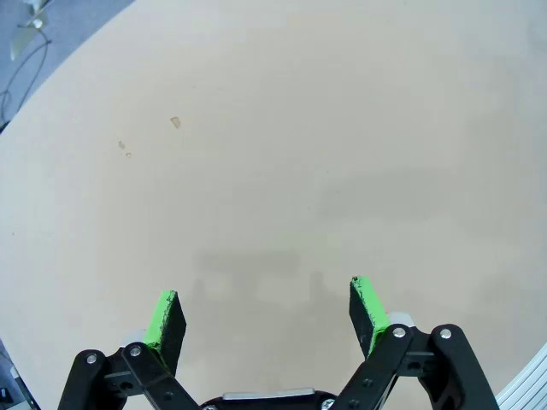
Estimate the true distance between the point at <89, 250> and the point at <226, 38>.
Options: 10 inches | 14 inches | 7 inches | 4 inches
10 inches
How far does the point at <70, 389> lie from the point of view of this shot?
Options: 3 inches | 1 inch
3 inches
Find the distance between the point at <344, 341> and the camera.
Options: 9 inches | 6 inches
9 inches
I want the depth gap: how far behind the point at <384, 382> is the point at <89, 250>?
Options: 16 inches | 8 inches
8 inches
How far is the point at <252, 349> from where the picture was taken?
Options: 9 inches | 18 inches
9 inches
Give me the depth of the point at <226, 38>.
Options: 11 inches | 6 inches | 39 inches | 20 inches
11 inches
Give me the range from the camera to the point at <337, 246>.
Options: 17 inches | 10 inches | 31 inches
10 inches
